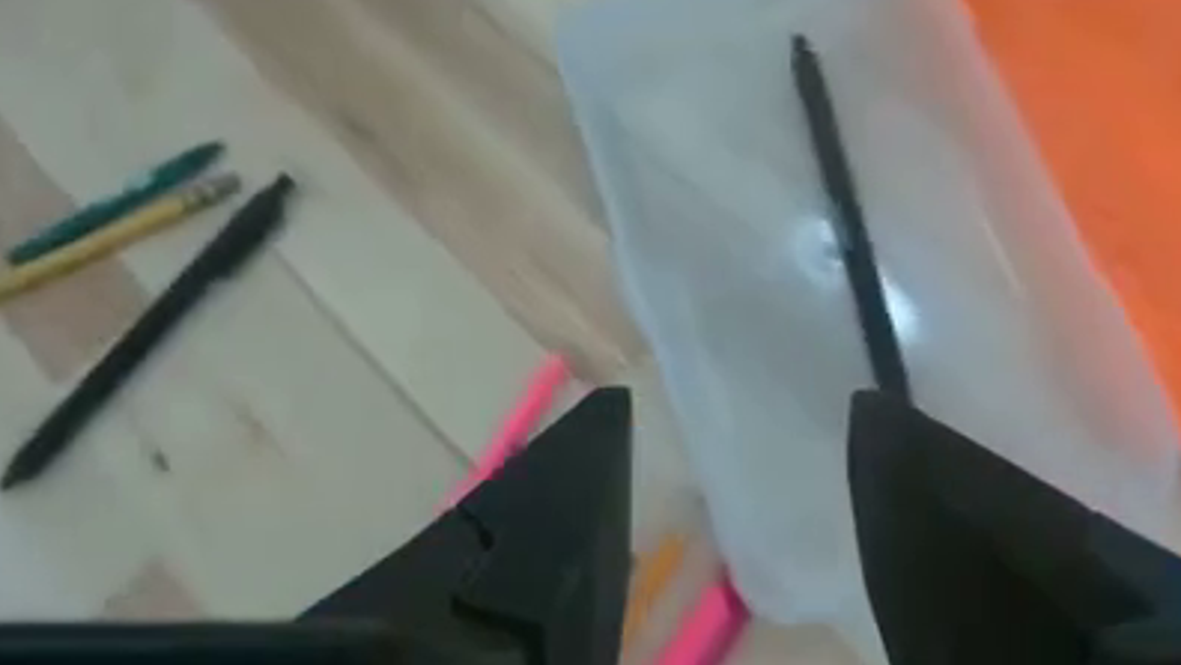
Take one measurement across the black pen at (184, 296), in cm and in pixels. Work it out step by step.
True span ≈ 14.3 cm
Edges: (0, 486), (293, 185)
Span in pixels = √((293 − 0)² + (486 − 185)²) = 420 px
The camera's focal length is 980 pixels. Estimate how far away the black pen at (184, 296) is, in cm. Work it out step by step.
Distance = focal length × true span / span in pixels = 980 × 14.3 / 420 = 33.4 cm
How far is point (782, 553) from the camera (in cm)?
30.3
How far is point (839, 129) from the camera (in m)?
0.346
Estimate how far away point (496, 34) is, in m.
0.379
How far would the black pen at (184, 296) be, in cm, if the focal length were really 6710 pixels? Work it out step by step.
Distance = focal length × true span / span in pixels = 6710 × 14.3 / 420 = 228.5 cm
